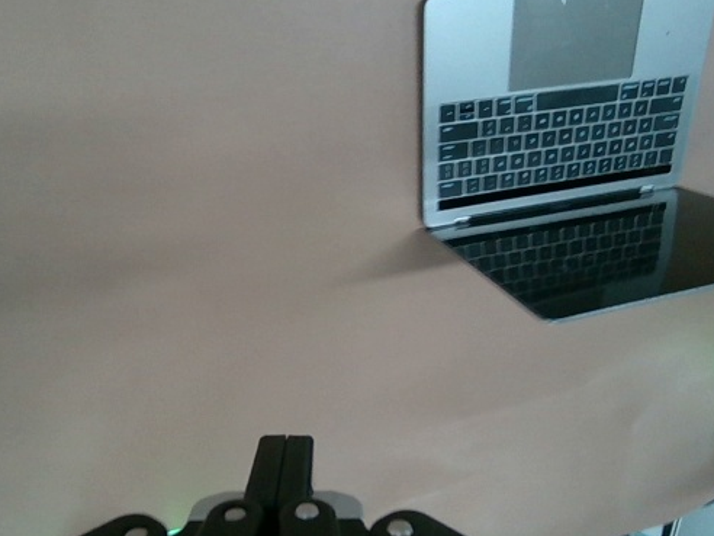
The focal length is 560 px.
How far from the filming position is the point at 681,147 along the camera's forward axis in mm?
608

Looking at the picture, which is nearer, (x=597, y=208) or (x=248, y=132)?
(x=248, y=132)

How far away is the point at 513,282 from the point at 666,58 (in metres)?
0.303

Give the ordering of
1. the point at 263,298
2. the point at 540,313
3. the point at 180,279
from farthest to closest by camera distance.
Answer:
the point at 263,298 > the point at 180,279 > the point at 540,313

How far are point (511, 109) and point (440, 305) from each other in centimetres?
21.2

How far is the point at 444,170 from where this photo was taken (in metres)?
0.537

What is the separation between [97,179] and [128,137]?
4.4cm

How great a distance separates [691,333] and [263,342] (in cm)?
55.6

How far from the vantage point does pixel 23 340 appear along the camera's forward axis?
48.7 centimetres

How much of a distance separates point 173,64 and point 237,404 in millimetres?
340

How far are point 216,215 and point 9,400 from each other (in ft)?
0.863

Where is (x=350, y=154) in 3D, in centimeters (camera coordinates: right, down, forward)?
(-0.7, -10.2, 50.7)

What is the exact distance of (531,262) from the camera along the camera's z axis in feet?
1.553

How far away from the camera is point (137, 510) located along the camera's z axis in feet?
1.979

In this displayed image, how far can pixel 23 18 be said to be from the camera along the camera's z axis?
0.387m

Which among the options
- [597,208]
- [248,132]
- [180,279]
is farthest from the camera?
[597,208]

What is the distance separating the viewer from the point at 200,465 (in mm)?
604

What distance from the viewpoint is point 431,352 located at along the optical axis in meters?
0.633

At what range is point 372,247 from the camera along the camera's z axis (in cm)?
55.5

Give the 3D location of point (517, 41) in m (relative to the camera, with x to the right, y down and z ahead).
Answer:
(0.142, -0.202, 0.503)

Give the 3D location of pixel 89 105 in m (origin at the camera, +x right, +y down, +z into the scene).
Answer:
(-0.210, -0.128, 0.425)

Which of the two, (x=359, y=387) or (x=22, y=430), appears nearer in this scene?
(x=22, y=430)
